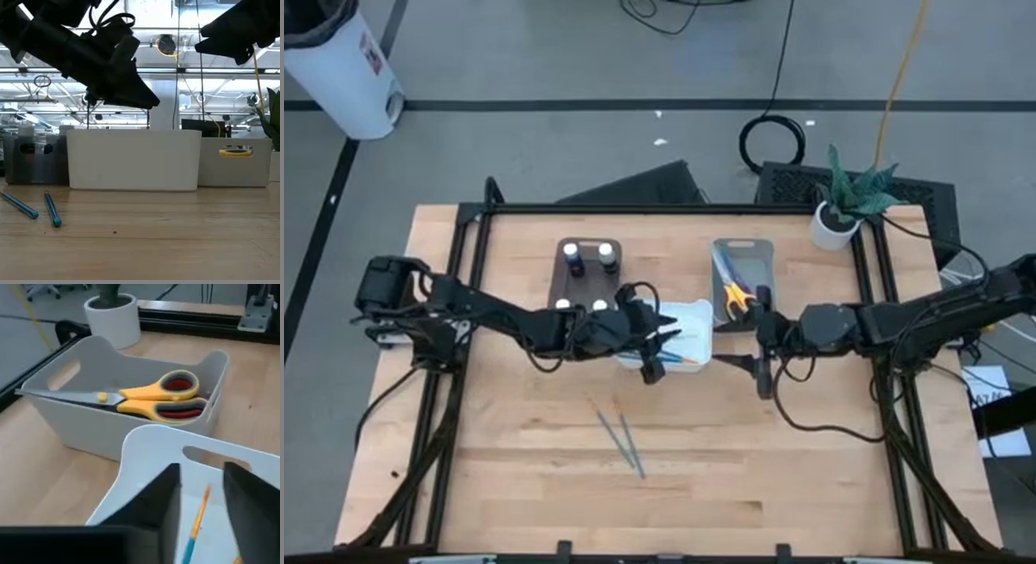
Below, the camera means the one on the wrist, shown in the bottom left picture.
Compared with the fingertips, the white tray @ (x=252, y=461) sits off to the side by 0.05 m right.
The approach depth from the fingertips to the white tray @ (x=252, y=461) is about 0.07 m.
